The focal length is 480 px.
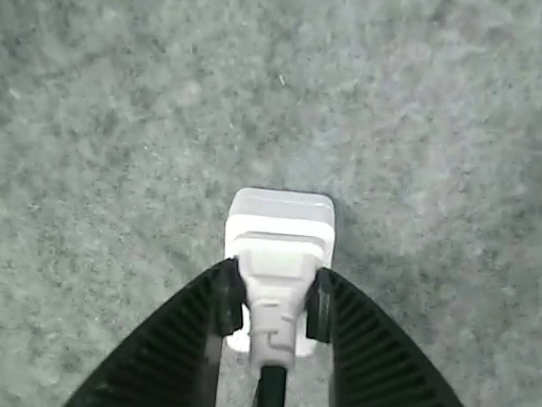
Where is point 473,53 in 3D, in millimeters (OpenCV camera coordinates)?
(53, -39, 123)

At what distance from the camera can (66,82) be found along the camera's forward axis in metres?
0.136

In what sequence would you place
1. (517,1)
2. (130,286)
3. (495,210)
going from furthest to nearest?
1. (130,286)
2. (495,210)
3. (517,1)

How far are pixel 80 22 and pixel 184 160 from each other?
0.044 metres

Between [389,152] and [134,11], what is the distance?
0.255ft

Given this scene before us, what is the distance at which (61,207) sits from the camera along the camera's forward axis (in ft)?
0.503

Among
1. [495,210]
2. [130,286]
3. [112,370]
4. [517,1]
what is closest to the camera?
[112,370]

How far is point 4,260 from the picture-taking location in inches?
6.46

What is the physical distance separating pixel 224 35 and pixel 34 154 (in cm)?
6.7

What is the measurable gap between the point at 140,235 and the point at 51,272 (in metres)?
0.035

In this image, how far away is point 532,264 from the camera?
14.7cm

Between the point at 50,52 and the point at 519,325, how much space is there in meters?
0.166

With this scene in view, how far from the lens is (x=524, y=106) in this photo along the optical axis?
12.7cm

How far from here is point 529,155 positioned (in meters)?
0.133

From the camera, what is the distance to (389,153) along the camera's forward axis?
0.136m

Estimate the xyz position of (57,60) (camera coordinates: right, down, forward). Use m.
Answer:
(-0.057, -0.038, 0.134)

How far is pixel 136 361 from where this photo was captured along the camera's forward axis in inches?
3.56

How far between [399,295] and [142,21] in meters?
0.112

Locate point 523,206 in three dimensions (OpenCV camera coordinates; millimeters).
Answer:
(76, 1, 139)

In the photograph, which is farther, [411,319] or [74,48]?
[411,319]

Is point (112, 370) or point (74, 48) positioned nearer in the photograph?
point (112, 370)

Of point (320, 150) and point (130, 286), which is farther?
point (130, 286)

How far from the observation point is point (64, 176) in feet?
0.488
